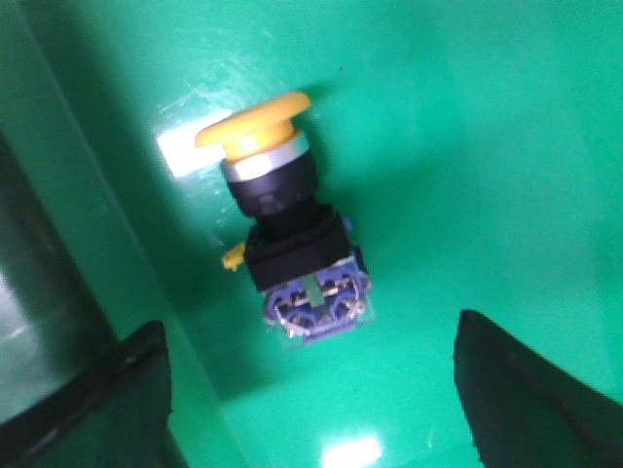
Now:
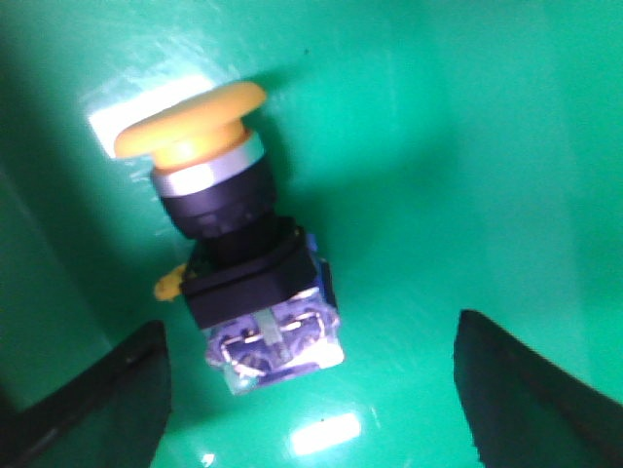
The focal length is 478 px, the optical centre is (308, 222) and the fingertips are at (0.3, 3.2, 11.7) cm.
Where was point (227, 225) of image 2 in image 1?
[281, 203]
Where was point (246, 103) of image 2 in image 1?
[296, 106]
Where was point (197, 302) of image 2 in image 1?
[256, 268]
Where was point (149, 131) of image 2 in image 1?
[223, 126]
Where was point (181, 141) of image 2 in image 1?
[247, 135]
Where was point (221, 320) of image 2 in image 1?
[275, 283]
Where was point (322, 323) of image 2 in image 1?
[356, 288]
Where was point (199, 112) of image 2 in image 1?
[260, 113]
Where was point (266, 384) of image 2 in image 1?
[310, 342]
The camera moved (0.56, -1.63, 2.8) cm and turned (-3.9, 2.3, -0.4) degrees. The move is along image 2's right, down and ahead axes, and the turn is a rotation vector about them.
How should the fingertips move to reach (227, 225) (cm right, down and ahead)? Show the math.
Match in image 1: (281, 203)
Lens distortion: small
Without the rotation = (281, 203) rotated by (3.9, -2.3, 0.4) degrees = (262, 170)
Shift in y = 170 - 225 = -55 px
Pixels from centre = 170 - 222 = -52 px
Depth = (focal length * move down - pixels from centre * move ahead) / shift = (478 * (-1.63) - (-52) * 2.8) / (-55) = (-779.14 - (-145.6)) / (-55) = -633.54 / (-55) = 11.5 cm
Right of the camera = (x - centre x) * depth / focal length = (227 - 308) * 11.5 / 478 = -1.9 cm
Down from the camera = (y - centre y) * depth / focal length = (225 - 222) * 11.5 / 478 = 0.1 cm
Offset = (right, down, depth) - fingertips = (-1.9, 0.1, 11.5) - (0.3, 3.2, 11.7) = (-2.2, -3.1, -0.2) cm
If I closed now, would that point be between the fingertips? no
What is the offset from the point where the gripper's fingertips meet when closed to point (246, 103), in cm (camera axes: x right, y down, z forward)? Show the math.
Match in image 1: (296, 106)
Lens distortion: small
Without the rotation = (296, 106) rotated by (3.9, -2.3, 0.4) degrees = (277, 71)
Shift in y = 71 - 103 = -32 px
Pixels from centre = 71 - 222 = -151 px
Depth = (focal length * move down - pixels from centre * move ahead) / shift = (478 * (-1.63) - (-151) * 2.8) / (-32) = (-779.14 - (-422.8)) / (-32) = -356.34 / (-32) = 11.1 cm
Right of the camera = (x - centre x) * depth / focal length = (246 - 308) * 11.1 / 478 = -1.4 cm
Down from the camera = (y - centre y) * depth / focal length = (103 - 222) * 11.1 / 478 = -2.8 cm
Offset = (right, down, depth) - fingertips = (-1.4, -2.8, 11.1) - (0.3, 3.2, 11.7) = (-1.7, -6.0, -0.6) cm
If I closed now, would that point be between the fingertips? no
